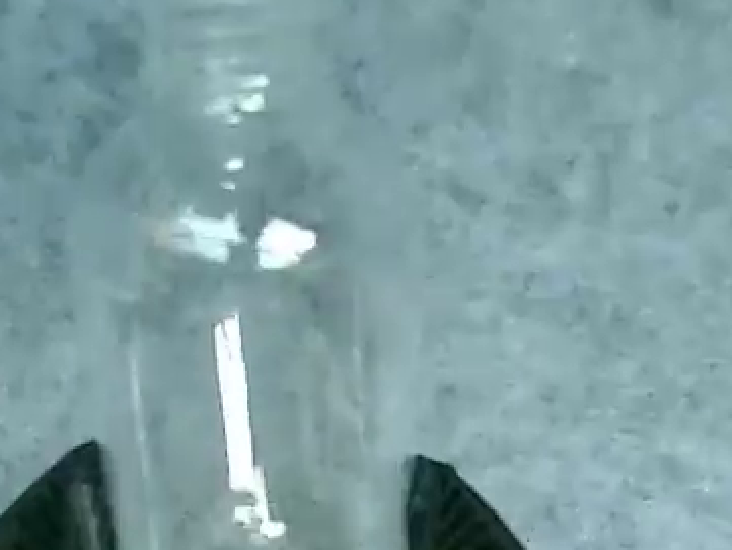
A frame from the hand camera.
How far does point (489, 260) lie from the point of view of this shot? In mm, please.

132 mm.

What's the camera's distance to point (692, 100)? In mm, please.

122 mm.

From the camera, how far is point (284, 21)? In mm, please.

119 mm.

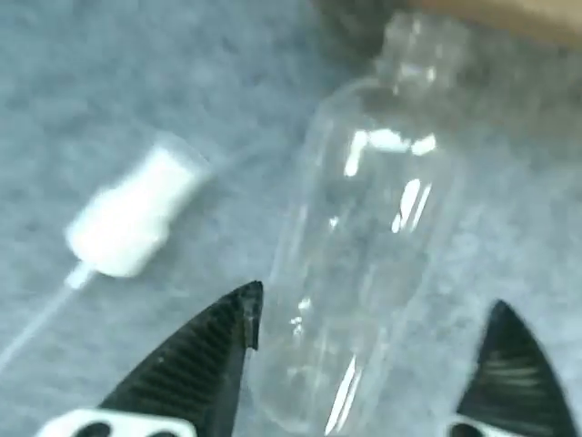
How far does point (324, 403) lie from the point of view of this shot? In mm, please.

161 mm.

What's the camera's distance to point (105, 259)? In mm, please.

120 mm.

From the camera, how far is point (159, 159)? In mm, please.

115 mm.

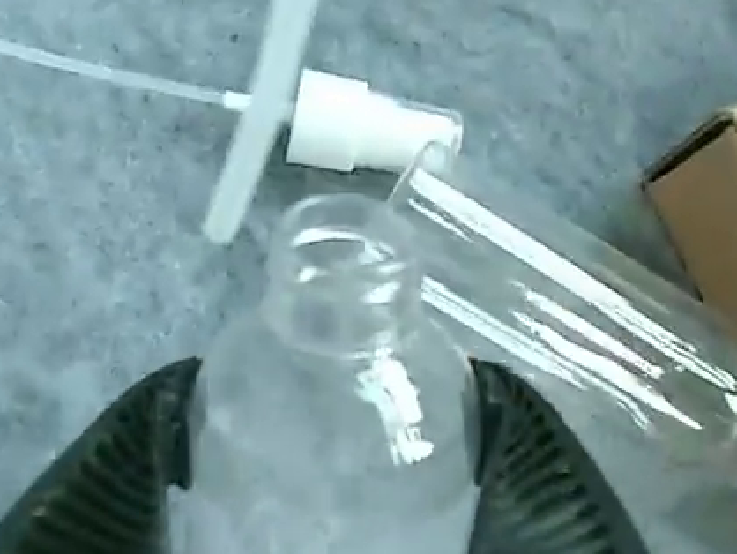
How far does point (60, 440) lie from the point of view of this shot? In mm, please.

180 mm.

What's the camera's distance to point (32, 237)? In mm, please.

189 mm.

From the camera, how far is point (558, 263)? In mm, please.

183 mm.

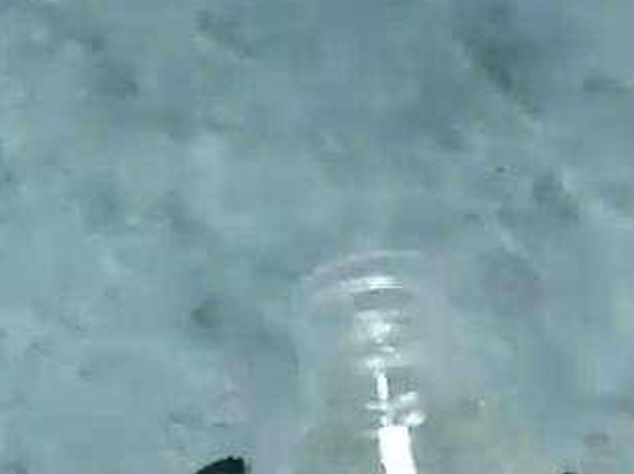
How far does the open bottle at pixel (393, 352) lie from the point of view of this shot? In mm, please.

125 mm.

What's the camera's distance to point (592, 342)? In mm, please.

123 mm.

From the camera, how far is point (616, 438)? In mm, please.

128 mm.

